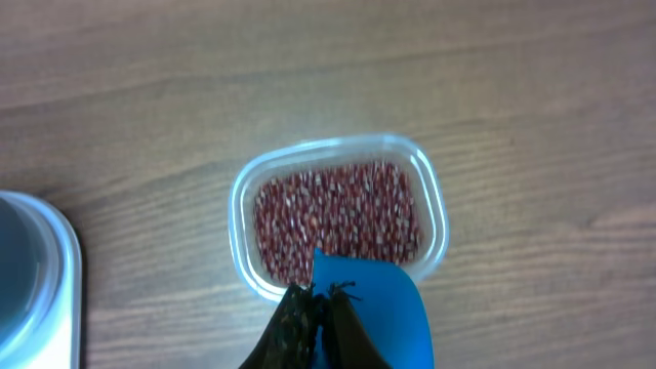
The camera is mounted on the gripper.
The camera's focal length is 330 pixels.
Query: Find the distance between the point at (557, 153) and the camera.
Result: It's roughly 337 millimetres from the lens.
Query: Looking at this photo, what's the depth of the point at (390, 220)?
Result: 272 millimetres or so.
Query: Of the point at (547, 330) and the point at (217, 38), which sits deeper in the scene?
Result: The point at (217, 38) is further.
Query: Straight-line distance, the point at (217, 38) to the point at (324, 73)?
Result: About 125 millimetres apart.
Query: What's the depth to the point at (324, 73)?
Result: Around 355 millimetres.
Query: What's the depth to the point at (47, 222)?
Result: 286 millimetres, roughly.
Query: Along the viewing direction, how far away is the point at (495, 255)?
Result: Looks like 312 millimetres.
